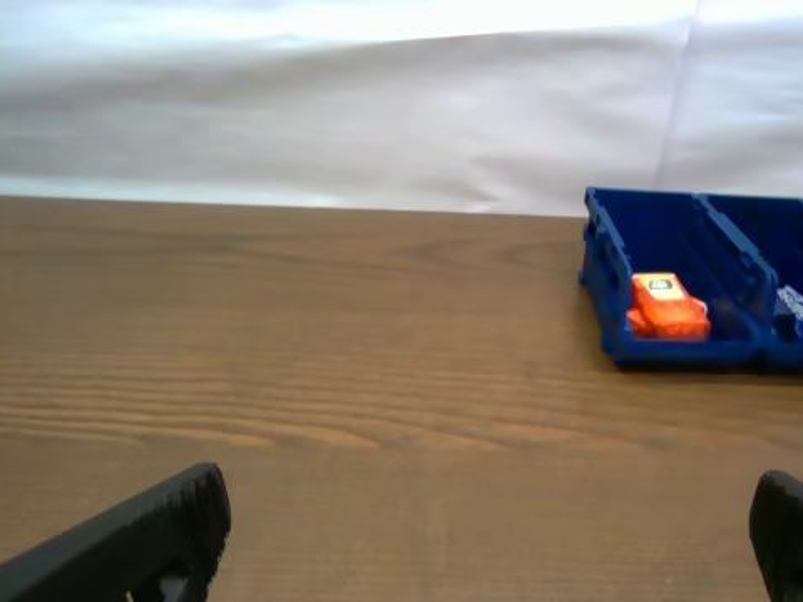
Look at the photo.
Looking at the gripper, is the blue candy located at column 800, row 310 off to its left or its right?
Right
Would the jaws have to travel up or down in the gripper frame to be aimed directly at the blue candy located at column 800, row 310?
Down
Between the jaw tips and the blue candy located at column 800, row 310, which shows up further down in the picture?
The jaw tips
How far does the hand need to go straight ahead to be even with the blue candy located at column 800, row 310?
311 millimeters
